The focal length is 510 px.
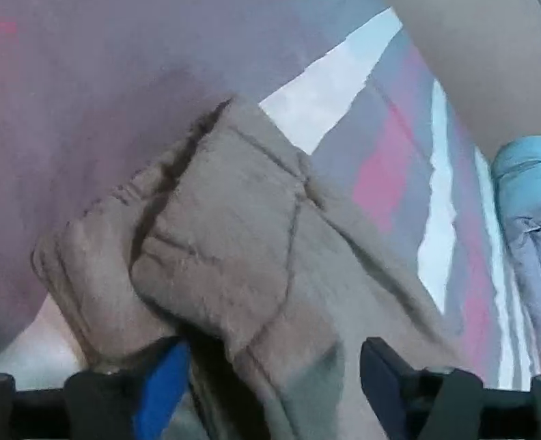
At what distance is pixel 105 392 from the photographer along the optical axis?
9.0 cm

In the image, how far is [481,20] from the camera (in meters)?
1.370

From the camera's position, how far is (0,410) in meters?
0.077

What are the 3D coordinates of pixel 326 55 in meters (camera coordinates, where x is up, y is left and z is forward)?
(0.154, -0.051, 0.455)

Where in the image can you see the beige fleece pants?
(236,236)

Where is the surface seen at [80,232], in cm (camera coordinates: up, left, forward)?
(-0.4, 5.9, 14.9)

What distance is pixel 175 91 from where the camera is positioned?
0.231 m

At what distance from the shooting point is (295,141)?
31.6 cm

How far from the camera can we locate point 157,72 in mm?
226

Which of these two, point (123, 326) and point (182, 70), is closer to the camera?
point (123, 326)

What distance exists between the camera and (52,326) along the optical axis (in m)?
0.132

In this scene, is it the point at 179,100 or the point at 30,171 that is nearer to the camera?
the point at 30,171

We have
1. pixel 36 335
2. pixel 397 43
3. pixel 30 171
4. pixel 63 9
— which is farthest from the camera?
pixel 397 43

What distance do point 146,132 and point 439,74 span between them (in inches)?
57.74

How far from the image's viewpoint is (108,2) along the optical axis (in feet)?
0.704

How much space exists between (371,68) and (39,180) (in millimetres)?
500

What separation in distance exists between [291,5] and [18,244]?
0.380m

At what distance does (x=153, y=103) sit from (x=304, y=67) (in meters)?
0.208
